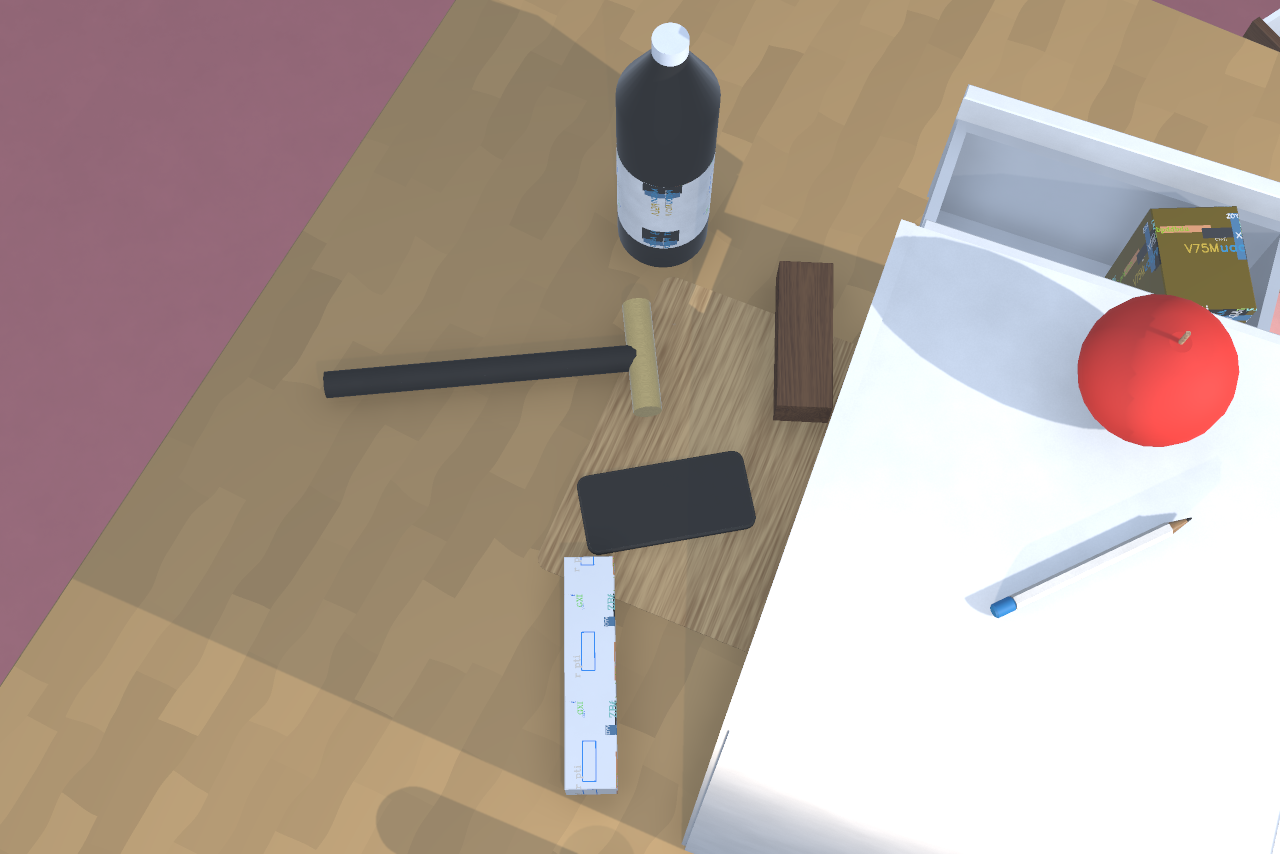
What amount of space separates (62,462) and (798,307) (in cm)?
130.4

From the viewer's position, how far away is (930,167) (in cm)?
149.7

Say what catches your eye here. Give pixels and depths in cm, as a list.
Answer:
- bottle (665, 150): 125.4 cm
- pencil (1086, 568): 72.8 cm

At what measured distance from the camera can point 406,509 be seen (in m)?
1.368

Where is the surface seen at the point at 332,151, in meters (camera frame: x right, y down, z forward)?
(-0.493, -0.441, 2.406)

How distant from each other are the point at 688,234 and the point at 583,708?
17.71 inches

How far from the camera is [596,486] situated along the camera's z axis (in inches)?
53.83

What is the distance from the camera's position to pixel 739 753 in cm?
73.3

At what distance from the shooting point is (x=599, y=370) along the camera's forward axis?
1397 mm

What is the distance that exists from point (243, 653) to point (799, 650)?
742 mm

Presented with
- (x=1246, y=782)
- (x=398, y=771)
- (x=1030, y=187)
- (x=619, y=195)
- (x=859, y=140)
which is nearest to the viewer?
(x=1246, y=782)

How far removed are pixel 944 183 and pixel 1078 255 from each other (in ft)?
0.534

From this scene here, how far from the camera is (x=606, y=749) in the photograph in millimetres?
1256

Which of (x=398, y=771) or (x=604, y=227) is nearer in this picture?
(x=398, y=771)

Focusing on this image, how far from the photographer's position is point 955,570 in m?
0.734

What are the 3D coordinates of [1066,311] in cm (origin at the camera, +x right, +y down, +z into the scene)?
(22.3, -6.0, 78.4)

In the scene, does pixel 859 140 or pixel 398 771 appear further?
pixel 859 140

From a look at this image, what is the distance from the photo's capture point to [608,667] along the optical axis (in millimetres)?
1281
